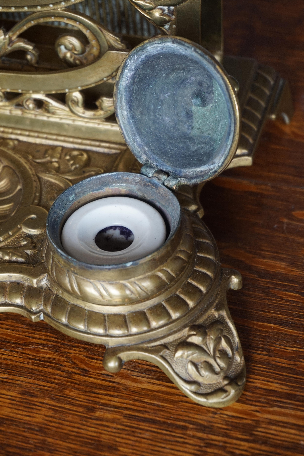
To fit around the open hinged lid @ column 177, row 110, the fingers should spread six centimetres.
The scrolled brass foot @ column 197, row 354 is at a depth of twenty-nine centimetres.
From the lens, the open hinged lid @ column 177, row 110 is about thirty-two centimetres away.
